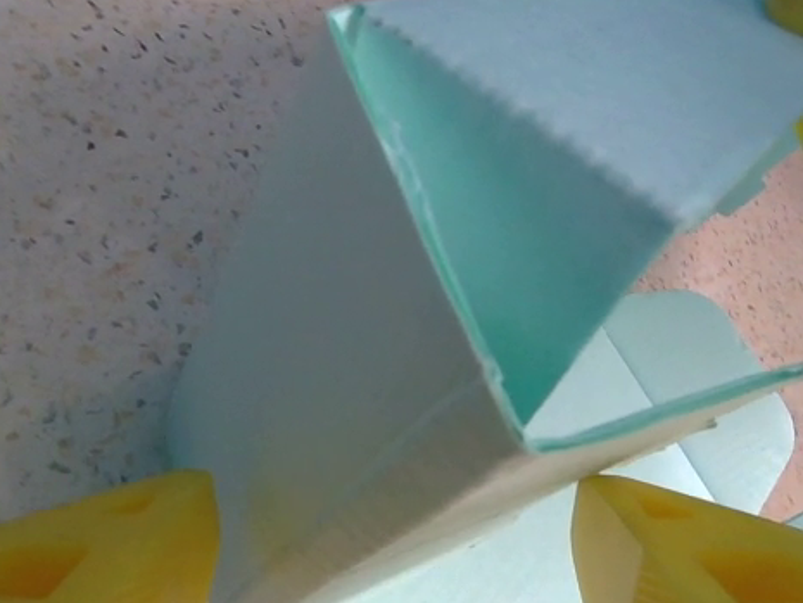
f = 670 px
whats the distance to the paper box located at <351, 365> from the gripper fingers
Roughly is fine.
About 3 cm straight-line.
